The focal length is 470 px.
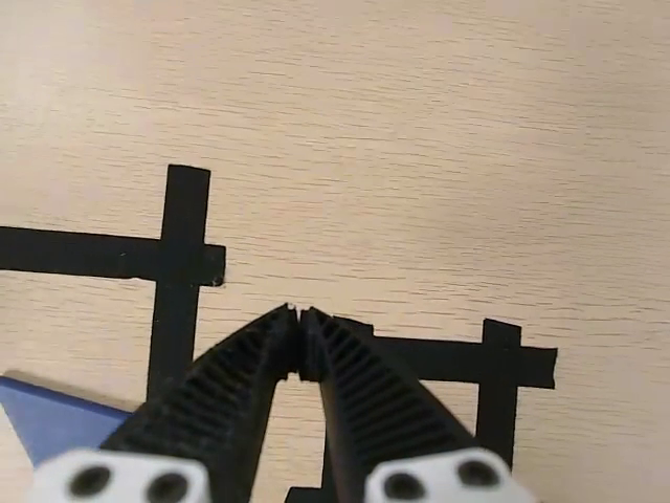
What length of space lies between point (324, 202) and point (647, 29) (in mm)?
175

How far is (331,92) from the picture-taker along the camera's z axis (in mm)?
214

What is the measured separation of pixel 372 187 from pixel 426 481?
0.15 metres

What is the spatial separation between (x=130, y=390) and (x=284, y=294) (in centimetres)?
7.8

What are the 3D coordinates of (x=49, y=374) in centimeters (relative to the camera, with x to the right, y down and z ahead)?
(-12.0, 5.5, 20.5)

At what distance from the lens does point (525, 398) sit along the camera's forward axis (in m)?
0.22

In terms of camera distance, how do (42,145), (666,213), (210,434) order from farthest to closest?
(666,213) > (42,145) > (210,434)

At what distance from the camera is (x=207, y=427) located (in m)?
0.09

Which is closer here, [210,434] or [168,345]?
[210,434]

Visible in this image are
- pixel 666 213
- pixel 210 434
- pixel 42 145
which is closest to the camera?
pixel 210 434

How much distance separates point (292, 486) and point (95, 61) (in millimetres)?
205

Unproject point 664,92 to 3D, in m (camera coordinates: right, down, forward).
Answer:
(0.160, -0.073, 0.226)

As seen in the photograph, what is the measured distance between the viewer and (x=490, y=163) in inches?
8.65

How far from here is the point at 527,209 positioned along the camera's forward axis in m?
0.22

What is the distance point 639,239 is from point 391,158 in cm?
12.4

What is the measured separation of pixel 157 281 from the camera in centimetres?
20.9

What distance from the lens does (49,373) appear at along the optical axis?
205mm

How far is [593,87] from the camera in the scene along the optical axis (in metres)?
0.22

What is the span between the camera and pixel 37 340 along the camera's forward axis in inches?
8.06

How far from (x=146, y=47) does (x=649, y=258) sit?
24.9cm

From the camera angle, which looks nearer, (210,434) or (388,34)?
(210,434)

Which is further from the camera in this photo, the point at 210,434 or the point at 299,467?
the point at 299,467

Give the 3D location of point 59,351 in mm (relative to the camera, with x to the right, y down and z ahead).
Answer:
(-116, 46, 205)
